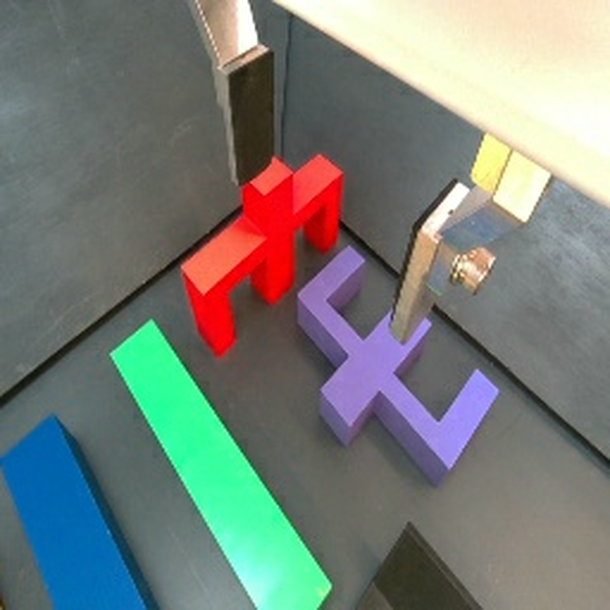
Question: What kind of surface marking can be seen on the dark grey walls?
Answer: Faint smudges and scuffs

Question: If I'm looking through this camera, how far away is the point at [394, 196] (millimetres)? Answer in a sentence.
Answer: The distance between the lens and the point at [394, 196] is 365mm.

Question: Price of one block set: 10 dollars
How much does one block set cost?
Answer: One block set costs 10 dollars.

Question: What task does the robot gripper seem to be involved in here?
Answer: Manipulating colored blocks

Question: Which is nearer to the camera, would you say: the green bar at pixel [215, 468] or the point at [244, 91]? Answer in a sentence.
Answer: The green bar at pixel [215, 468] and the point at [244, 91] differ in depth, and the closer of them is the point at [244, 91].

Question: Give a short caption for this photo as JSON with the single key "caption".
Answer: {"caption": "Colorful blocks in a grey bin beneath a robot gripper"}

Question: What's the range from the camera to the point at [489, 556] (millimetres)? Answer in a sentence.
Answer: The point at [489, 556] sits 254mm from the camera.

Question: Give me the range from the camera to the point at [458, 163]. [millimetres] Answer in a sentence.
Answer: The camera is separated from the point at [458, 163] by 334mm.

